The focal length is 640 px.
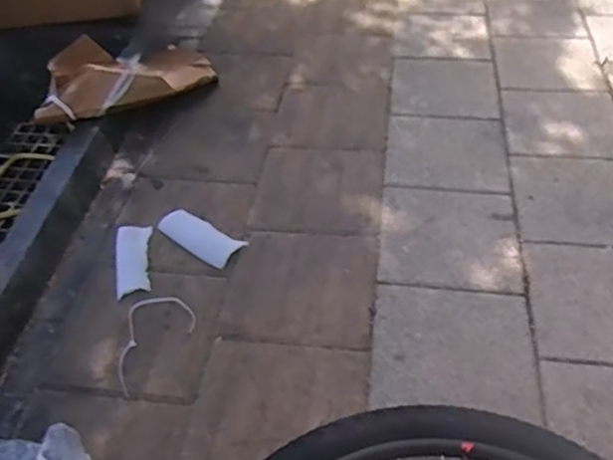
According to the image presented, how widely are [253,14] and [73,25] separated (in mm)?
482

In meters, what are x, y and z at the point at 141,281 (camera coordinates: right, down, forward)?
(-0.282, 0.088, 1.098)

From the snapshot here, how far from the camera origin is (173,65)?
59.73 inches

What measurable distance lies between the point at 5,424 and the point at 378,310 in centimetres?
58.7

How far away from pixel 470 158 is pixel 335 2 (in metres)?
0.737

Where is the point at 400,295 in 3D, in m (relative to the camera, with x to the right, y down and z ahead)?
(0.157, 0.109, 1.071)

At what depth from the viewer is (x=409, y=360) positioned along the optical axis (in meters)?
0.978

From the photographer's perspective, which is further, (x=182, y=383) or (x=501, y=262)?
(x=501, y=262)

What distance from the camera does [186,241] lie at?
3.772 ft

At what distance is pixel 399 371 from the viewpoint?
0.965 m

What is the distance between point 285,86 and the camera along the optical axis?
152.5cm

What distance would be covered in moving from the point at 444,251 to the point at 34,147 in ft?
3.139

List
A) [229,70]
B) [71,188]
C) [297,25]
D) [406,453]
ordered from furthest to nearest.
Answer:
[297,25]
[229,70]
[71,188]
[406,453]

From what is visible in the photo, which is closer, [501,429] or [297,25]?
[501,429]

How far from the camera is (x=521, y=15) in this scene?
1.730 metres

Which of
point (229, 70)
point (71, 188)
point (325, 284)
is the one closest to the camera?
point (325, 284)

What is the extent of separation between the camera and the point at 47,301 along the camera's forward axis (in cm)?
107.3

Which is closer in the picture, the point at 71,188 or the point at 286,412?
the point at 286,412

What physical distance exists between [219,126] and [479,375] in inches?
30.78

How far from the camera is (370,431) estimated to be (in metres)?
0.792

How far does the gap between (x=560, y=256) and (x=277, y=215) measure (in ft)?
1.683

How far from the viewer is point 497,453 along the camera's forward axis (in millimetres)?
797

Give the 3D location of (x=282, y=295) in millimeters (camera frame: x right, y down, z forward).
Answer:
(-41, 108, 1066)
